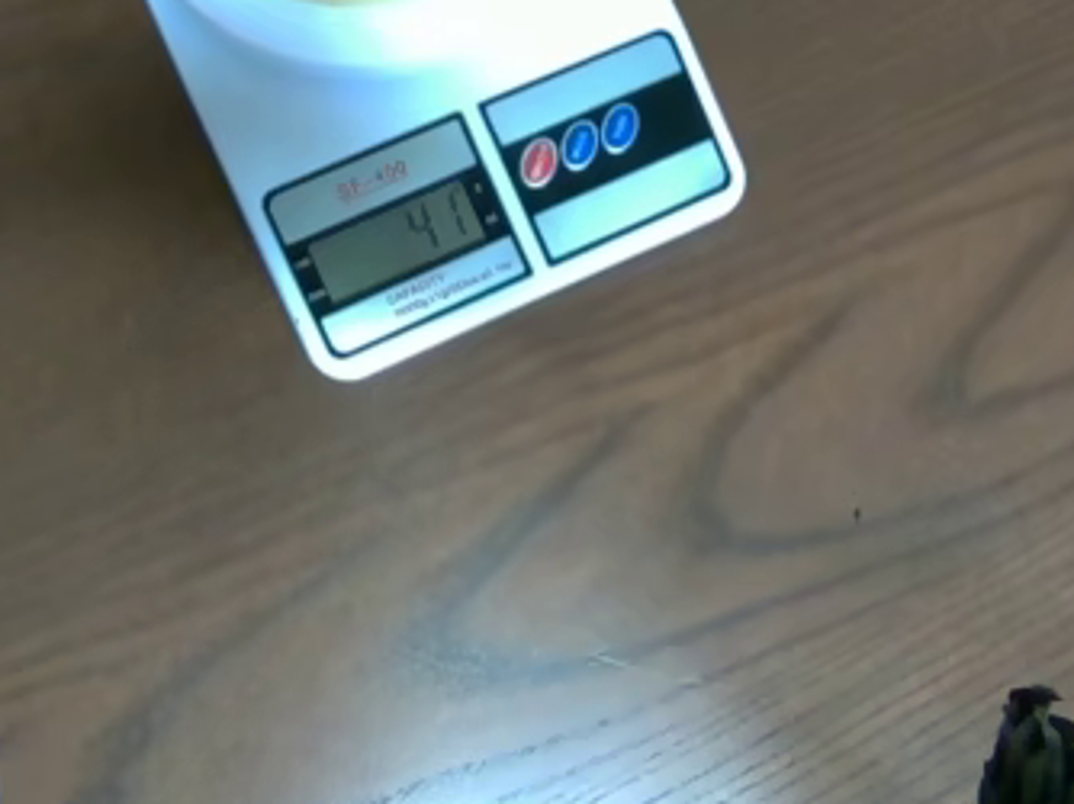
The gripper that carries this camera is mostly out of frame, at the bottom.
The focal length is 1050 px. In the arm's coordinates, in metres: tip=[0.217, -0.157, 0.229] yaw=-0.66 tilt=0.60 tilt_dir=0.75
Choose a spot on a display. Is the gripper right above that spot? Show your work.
Display: at (426, 229)
Where the gripper would land: (407, 613)
Error right in the picture ≈ 0.003 m
Error up in the picture ≈ 0.117 m
Picture right, in the arm's axes = (cos(yaw), sin(yaw)) = (cos(-0.66), sin(-0.66)) = (0.790, -0.613)
Picture up, in the arm's axes = (-sin(yaw), cos(yaw)) = (0.613, 0.790)
Move = error right × picture right + error up × picture up = 0.003 × (0.790, -0.613) + 0.117 × (0.613, 0.790) = (0.074, 0.091) m
Goal = tip + move = (0.217, -0.157) + (0.074, 0.091) = (0.291, -0.066) m
Length of the move = √(0.074² + 0.091²) = 0.117 m
Lined up (within 0.02 m)? 0.117 ≥ 0.02, so no
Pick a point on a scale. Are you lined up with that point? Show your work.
Scale: at (474, 143)
Where the gripper would land: (407, 613)
Error right in the picture ≈ 0.017 m
Error up in the picture ≈ 0.145 m
Picture right, in the arm's axes = (cos(yaw), sin(yaw)) = (cos(-0.66), sin(-0.66)) = (0.790, -0.613)
Picture up, in the arm's axes = (-sin(yaw), cos(yaw)) = (0.613, 0.790)
Move = error right × picture right + error up × picture up = 0.017 × (0.790, -0.613) + 0.145 × (0.613, 0.790) = (0.102, 0.104) m
Goal = tip + move = (0.217, -0.157) + (0.102, 0.104) = (0.319, -0.053) m
Length of the move = √(0.102² + 0.104²) = 0.146 m
Lined up (within 0.02 m)? 0.146 ≥ 0.02, so no
